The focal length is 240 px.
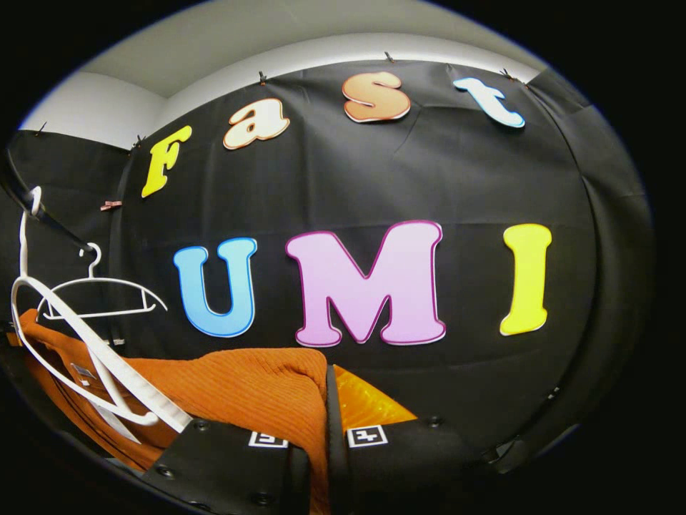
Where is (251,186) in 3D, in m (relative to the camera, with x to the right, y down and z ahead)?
(-0.240, -0.219, 0.547)

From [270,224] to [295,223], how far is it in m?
0.07

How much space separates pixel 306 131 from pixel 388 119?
22.8 cm

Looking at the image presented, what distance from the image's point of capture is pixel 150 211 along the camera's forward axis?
0.60 m

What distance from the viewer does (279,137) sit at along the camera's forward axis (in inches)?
21.50

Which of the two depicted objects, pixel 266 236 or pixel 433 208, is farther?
pixel 266 236

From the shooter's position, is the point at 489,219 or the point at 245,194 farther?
the point at 245,194

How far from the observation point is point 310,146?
0.53m

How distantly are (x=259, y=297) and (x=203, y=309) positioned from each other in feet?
0.67

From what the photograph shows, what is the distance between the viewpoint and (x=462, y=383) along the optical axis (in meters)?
0.40

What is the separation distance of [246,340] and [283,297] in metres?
0.18

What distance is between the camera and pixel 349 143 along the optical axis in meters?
0.51

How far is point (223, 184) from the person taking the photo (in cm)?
56.3

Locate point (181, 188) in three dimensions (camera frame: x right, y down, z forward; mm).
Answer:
(-527, -270, 587)

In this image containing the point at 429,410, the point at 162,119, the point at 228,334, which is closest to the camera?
the point at 429,410

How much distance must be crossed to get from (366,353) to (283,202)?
1.454ft

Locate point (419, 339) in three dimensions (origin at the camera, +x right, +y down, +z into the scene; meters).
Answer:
(0.167, 0.192, 0.434)

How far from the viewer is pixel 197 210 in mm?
571

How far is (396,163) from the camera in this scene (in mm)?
484

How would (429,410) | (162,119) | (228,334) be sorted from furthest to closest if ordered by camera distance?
(162,119) → (228,334) → (429,410)

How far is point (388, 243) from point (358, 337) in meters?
0.23

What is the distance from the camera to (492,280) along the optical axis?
0.41 metres

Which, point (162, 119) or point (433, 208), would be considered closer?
point (433, 208)
